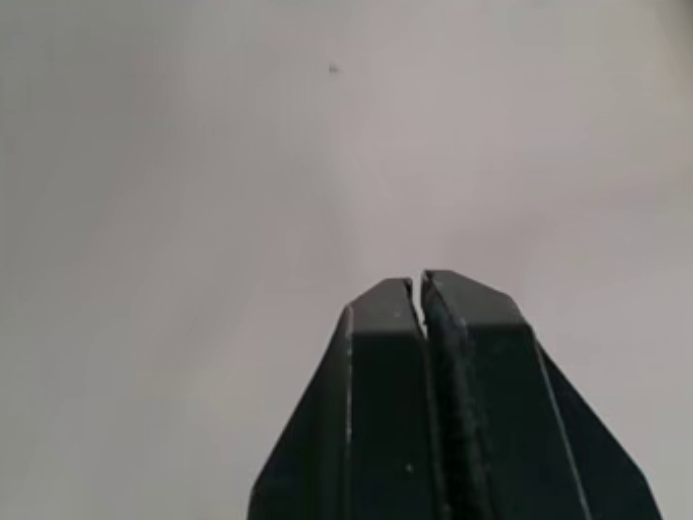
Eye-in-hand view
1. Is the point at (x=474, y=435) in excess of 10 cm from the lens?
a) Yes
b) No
b)
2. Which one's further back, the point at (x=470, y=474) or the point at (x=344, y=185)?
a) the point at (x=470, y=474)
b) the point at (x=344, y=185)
b)
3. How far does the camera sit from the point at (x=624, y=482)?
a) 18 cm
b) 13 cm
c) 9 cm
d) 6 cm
d)
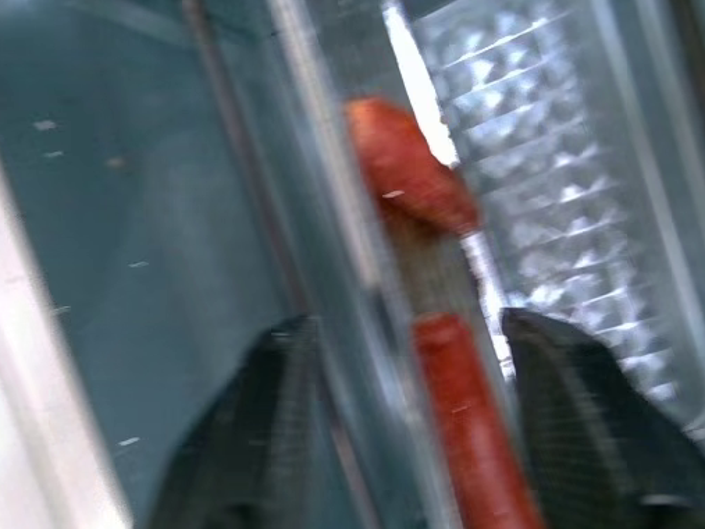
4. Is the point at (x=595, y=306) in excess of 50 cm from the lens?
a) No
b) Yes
a)
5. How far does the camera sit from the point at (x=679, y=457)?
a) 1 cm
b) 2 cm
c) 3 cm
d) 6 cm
d)
